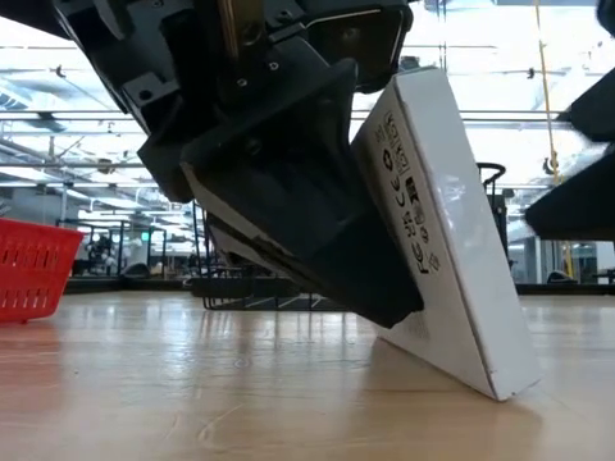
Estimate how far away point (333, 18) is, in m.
0.15
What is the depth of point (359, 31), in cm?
16.1
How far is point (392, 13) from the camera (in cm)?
15.9
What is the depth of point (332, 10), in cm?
14.6
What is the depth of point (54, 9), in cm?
15.0
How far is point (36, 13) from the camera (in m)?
0.18
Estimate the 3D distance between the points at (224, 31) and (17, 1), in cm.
14.3
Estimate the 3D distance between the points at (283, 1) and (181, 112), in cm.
4.9
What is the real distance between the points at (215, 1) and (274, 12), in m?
0.04
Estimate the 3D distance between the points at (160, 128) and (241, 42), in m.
0.05
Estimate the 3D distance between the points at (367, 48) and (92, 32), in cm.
11.4
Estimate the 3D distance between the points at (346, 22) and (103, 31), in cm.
9.8
